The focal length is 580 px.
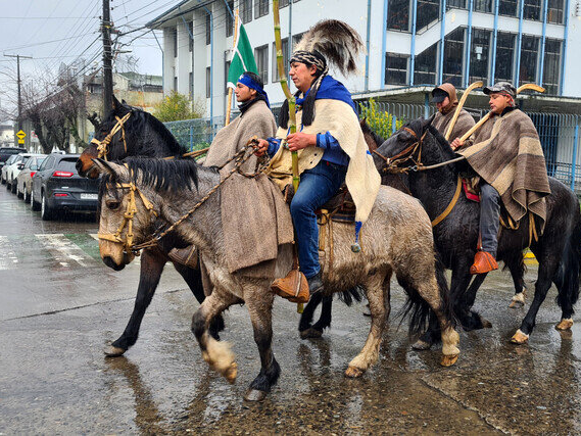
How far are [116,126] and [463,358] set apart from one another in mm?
3985

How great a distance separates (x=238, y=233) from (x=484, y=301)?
484 cm

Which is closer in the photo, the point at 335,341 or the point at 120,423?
the point at 120,423

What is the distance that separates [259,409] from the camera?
4.09 meters

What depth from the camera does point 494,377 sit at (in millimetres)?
4821

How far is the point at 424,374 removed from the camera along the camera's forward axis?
4.90 meters

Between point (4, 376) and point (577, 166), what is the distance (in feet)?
69.2

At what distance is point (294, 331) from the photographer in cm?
612

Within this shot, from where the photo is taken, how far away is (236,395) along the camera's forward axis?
14.3 feet

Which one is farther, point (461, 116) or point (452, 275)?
point (461, 116)

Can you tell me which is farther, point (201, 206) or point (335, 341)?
point (335, 341)

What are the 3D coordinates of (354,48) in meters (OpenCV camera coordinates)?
(0.54, -1.43, 4.87)

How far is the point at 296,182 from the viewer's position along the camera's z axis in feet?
14.2

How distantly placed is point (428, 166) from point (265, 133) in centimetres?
164

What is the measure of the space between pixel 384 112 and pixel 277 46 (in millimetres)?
11554

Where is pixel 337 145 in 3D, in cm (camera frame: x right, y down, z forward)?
(35, -53, 426)

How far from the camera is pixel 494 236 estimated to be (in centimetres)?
570

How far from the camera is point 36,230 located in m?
13.7

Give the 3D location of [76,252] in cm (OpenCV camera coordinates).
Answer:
(-401, 65, 1082)

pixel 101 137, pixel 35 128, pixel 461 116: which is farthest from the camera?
pixel 35 128

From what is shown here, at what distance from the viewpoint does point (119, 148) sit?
223 inches

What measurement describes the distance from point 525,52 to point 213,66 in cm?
1766

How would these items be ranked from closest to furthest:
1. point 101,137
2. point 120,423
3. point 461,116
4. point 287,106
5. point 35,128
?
point 120,423 < point 287,106 < point 101,137 < point 461,116 < point 35,128
